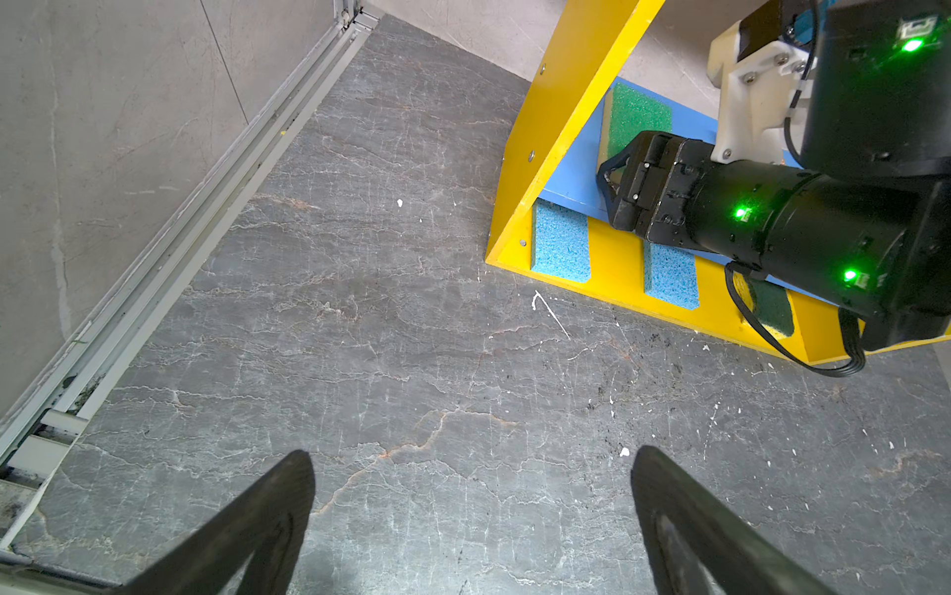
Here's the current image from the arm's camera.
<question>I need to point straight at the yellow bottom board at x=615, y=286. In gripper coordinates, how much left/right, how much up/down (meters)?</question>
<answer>0.19 meters to the right / 0.12 meters down.</answer>
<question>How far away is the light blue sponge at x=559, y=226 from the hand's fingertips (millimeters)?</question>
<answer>Approximately 379 millimeters.</answer>
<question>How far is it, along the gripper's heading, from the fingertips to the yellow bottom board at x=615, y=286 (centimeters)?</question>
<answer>Approximately 33 centimeters.</answer>
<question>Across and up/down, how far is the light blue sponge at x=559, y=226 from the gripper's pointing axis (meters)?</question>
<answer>0.12 meters to the right / 0.05 meters down.</answer>
